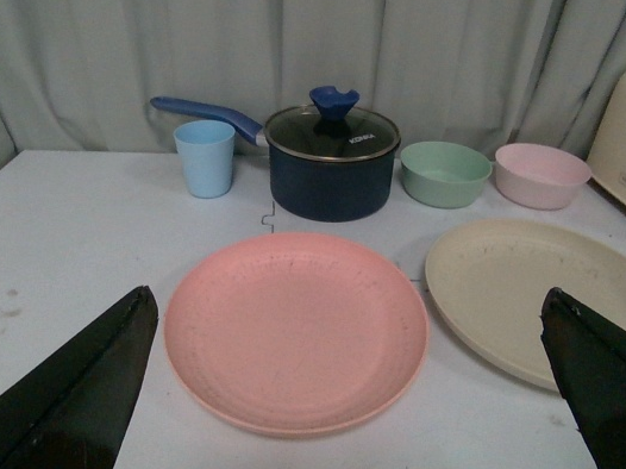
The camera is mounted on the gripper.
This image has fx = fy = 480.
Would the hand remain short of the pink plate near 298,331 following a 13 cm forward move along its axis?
yes
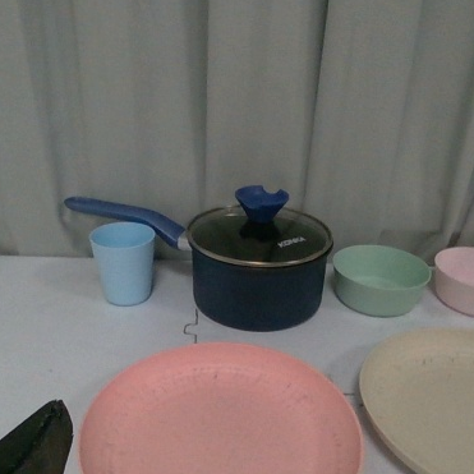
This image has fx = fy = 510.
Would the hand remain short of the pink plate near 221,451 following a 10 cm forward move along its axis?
yes
